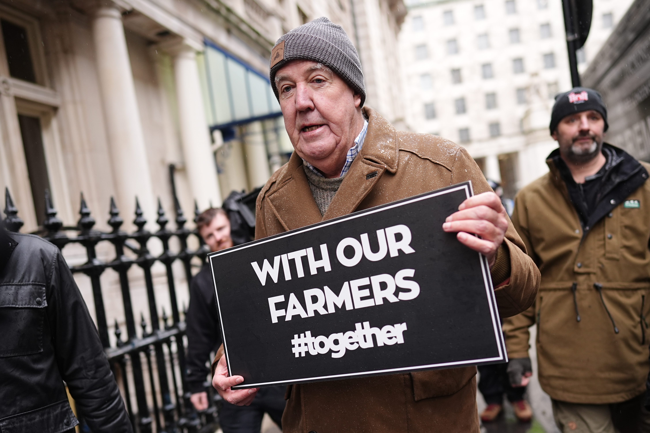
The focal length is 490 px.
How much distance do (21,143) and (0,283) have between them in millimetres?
5793

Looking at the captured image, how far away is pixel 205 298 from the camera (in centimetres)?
376

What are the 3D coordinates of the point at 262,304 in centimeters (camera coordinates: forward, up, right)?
(178, -32, -23)

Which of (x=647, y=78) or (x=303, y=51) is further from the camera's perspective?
(x=647, y=78)

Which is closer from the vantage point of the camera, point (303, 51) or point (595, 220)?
point (303, 51)

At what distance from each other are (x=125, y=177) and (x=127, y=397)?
493 cm

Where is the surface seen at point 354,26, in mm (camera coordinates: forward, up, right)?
(30000, 11650, 1799)

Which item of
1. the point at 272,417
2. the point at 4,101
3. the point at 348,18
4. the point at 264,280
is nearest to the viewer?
the point at 264,280

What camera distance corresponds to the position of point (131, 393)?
252 inches

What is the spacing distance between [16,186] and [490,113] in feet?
188

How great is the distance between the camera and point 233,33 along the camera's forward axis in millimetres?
11891

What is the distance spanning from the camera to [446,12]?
62.2 m

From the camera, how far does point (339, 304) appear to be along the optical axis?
5.35 ft

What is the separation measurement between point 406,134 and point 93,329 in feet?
5.78

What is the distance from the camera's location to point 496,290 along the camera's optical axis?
5.15ft

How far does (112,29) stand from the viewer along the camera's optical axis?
7738 millimetres

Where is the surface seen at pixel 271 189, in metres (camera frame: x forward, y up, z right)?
(2.07, 0.11, -0.23)

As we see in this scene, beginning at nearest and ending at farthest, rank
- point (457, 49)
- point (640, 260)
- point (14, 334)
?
point (14, 334) < point (640, 260) < point (457, 49)

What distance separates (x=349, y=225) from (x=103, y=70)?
7566mm

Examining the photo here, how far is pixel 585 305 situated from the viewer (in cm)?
290

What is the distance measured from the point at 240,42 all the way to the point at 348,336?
1205cm

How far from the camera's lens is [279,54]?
6.15 ft

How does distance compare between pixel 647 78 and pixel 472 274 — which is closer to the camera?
pixel 472 274
